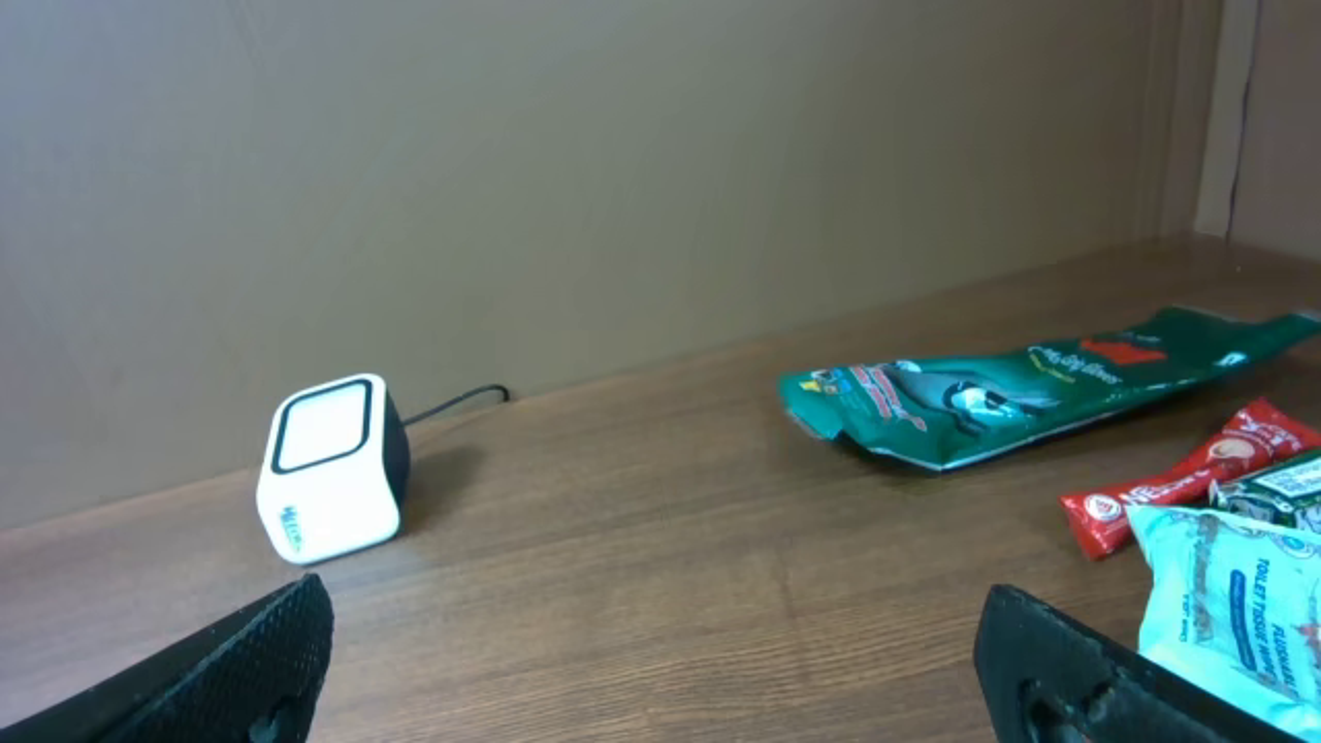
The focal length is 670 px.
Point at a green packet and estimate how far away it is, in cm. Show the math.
Position in the image: (942, 411)
Opposite edges: (808, 432), (1287, 347)
Apparent span = √((1287 - 808)² + (432 - 347)²) = 486 px
Physical span ≈ 27.8 cm
Depth = focal length × physical span / apparent span = 670 × 27.8 / 486 = 38.3 cm
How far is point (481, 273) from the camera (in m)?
0.60
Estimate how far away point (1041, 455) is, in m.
0.40
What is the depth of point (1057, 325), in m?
0.53
